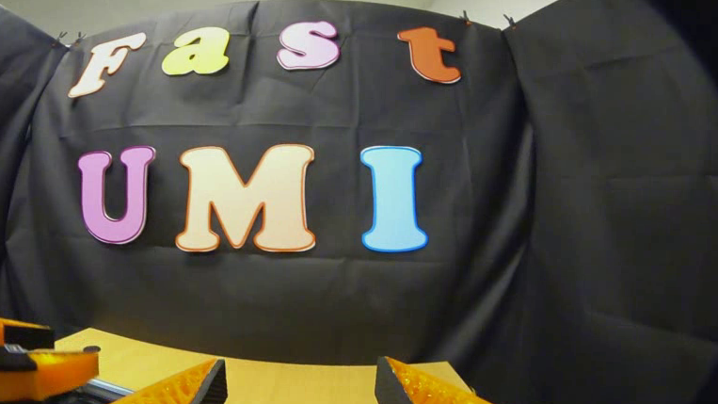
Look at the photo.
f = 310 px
* **viewer distance to the spot at [300, 53] (mm):** 897
* **the spot at [542, 367] observed depth (mm):** 675
* **distance the spot at [52, 221] to the spot at [487, 312] (mm):** 1480
* **depth of the spot at [52, 221] (mm):** 618
* **the spot at [487, 312] range from camera (mm):** 832
